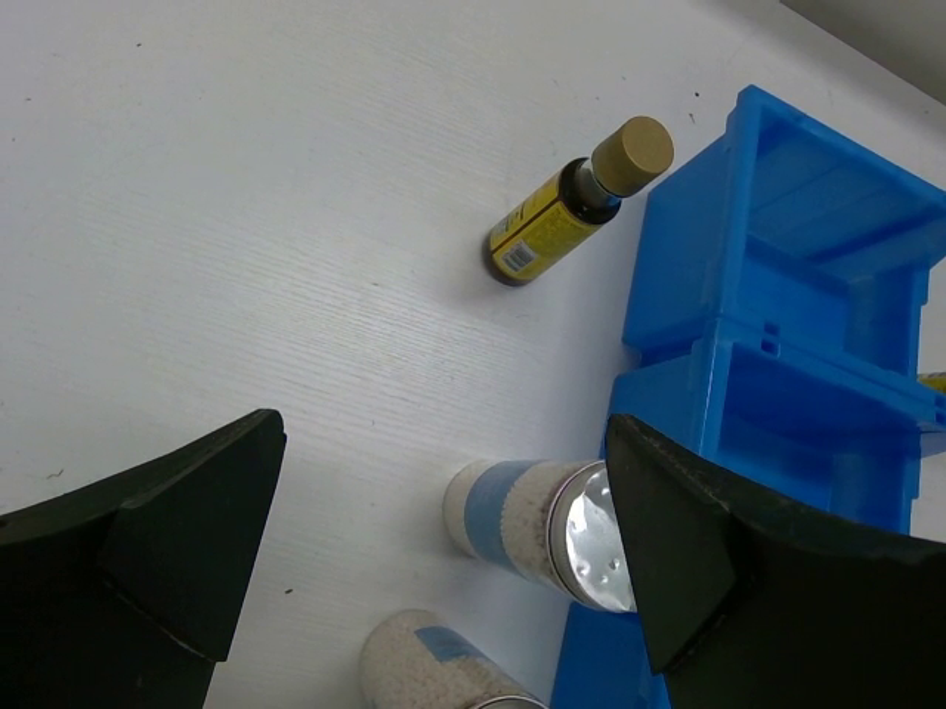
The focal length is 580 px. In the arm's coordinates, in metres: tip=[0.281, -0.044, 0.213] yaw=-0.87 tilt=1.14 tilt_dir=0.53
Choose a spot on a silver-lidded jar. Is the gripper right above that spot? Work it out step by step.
Silver-lidded jar: at (537, 517)
Where the gripper would land: (328, 461)
Gap right in the picture ≈ 0.066 m
Gap up in the picture ≈ -0.027 m
Picture right, in the arm's axes = (cos(yaw), sin(yaw)) = (cos(-0.87), sin(-0.87)) = (0.645, -0.764)
Picture up, in the arm's axes = (-sin(yaw), cos(yaw)) = (0.764, 0.645)
Move = gap right * picture right + gap up * picture up = 0.066 * (0.645, -0.764) + (-0.027) * (0.764, 0.645) = (0.022, -0.068) m
New position = tip + move = (0.281, -0.044) + (0.022, -0.068) = (0.303, -0.112) m
Length of the move = sqrt(0.022^2 + (-0.068)^2) = 0.071 m
Lined up (within 0.02 m)? 0.071 >= 0.02, so no
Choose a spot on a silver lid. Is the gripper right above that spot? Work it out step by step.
Silver lid: at (586, 547)
Where the gripper would land: (328, 461)
Gap right in the picture ≈ 0.075 m
Gap up in the picture ≈ -0.036 m
Picture right, in the arm's axes = (cos(yaw), sin(yaw)) = (cos(-0.87), sin(-0.87)) = (0.645, -0.764)
Picture up, in the arm's axes = (-sin(yaw), cos(yaw)) = (0.764, 0.645)
Move = gap right * picture right + gap up * picture up = 0.075 * (0.645, -0.764) + (-0.036) * (0.764, 0.645) = (0.021, -0.081) m
New position = tip + move = (0.281, -0.044) + (0.021, -0.081) = (0.302, -0.125) m
Length of the move = sqrt(0.021^2 + (-0.081)^2) = 0.084 m
Lined up (within 0.02 m)? 0.084 >= 0.02, so no
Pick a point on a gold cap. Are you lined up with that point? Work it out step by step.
Gold cap: at (636, 154)
Where the gripper would land: (328, 461)
Gap right in the picture ≈ 0.103 m
Gap up in the picture ≈ 0.129 m
Picture right, in the arm's axes = (cos(yaw), sin(yaw)) = (cos(-0.87), sin(-0.87)) = (0.645, -0.764)
Picture up, in the arm's axes = (-sin(yaw), cos(yaw)) = (0.764, 0.645)
Move = gap right * picture right + gap up * picture up = 0.103 * (0.645, -0.764) + 0.129 * (0.764, 0.645) = (0.165, 0.005) m
New position = tip + move = (0.281, -0.044) + (0.165, 0.005) = (0.446, -0.039) m
Length of the move = sqrt(0.165^2 + 0.005^2) = 0.165 m
Lined up (within 0.02 m)? 0.165 >= 0.02, so no
